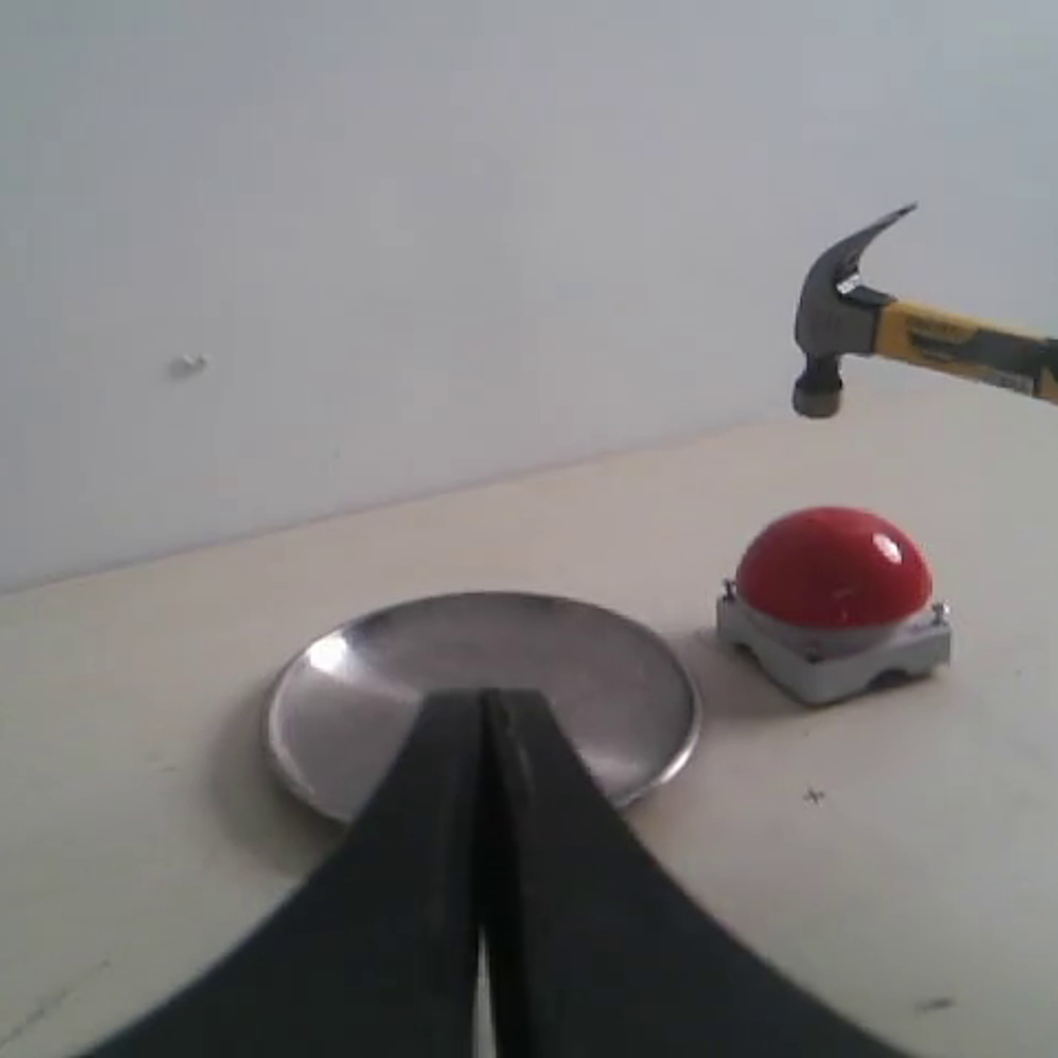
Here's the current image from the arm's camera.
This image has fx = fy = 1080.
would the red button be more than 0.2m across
Nope

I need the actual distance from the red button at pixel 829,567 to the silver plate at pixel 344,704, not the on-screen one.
About 0.243m

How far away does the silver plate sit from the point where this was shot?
About 0.530m

